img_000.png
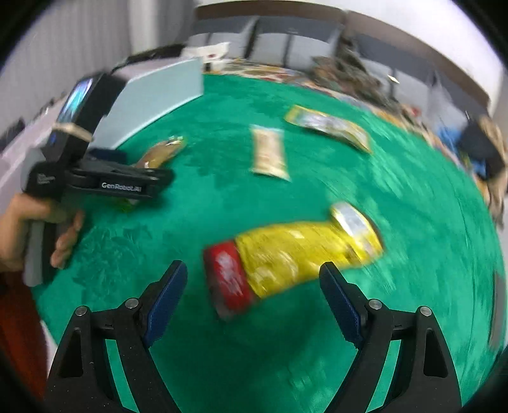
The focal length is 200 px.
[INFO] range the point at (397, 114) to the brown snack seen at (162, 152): 40.8 in
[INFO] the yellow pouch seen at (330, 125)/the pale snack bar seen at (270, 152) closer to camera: the pale snack bar
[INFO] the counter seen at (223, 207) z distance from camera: 7.4 in
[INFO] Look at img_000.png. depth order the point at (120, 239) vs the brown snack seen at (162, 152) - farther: the brown snack seen at (162, 152)
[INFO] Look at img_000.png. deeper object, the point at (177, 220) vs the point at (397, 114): the point at (397, 114)
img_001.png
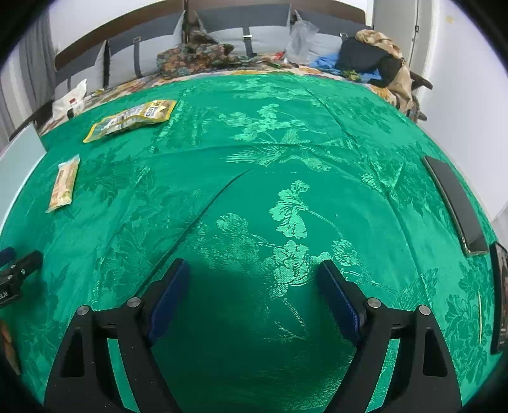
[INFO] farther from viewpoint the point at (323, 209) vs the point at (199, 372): the point at (323, 209)
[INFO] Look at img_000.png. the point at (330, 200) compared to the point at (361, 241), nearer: the point at (361, 241)
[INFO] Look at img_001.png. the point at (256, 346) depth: 3.6 in
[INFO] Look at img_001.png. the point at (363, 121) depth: 10.3 in
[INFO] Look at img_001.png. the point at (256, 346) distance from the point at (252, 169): 5.7 in
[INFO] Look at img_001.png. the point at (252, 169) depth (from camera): 7.1 in
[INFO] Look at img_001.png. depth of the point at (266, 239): 5.3 in
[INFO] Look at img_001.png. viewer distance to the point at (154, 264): 4.8 in
